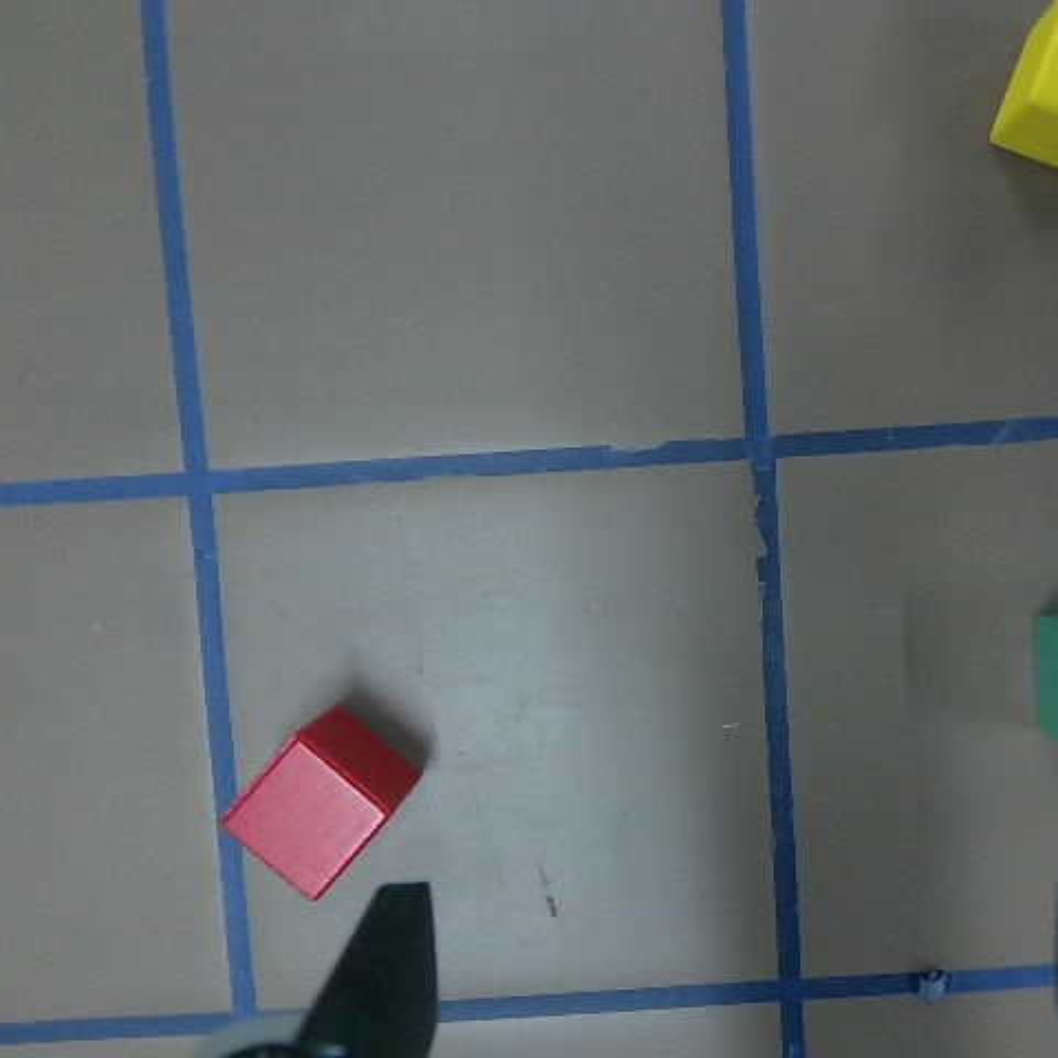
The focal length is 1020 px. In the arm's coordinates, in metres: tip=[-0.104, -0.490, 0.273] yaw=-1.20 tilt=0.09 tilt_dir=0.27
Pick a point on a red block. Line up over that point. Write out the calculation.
Red block: pixel (336, 783)
Where the gripper would land: (687, 650)
Gap right in the picture ≈ -0.138 m
Gap up in the picture ≈ -0.042 m
Picture right, in the arm's axes = (cos(yaw), sin(yaw)) = (cos(-1.20), sin(-1.20)) = (0.362, -0.932)
Picture up, in the arm's axes = (-sin(yaw), cos(yaw)) = (0.932, 0.362)
Move = gap right * picture right + gap up * picture up = -0.138 * (0.362, -0.932) + (-0.042) * (0.932, 0.362) = (-0.089, 0.113) m
Target = tip + move = (-0.104, -0.490) + (-0.089, 0.113) = (-0.193, -0.377) m
Distance to move = sqrt((-0.089)^2 + 0.113^2) = 0.144 m
Lined up before the move (within 0.02 m)? 0.144 >= 0.02, so no
